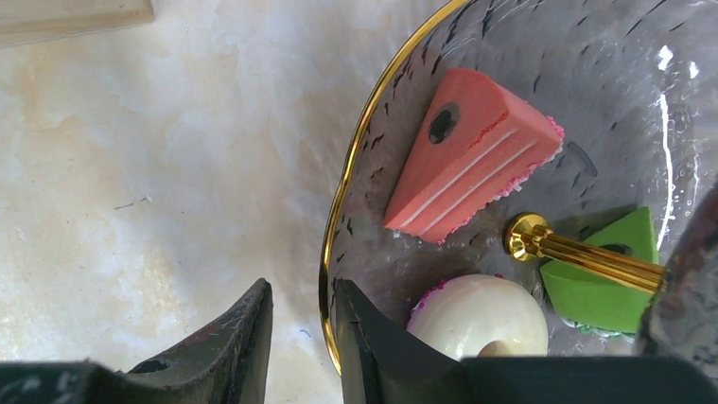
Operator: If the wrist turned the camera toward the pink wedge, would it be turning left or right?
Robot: Right.
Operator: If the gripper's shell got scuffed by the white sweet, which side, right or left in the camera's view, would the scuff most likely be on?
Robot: Right.
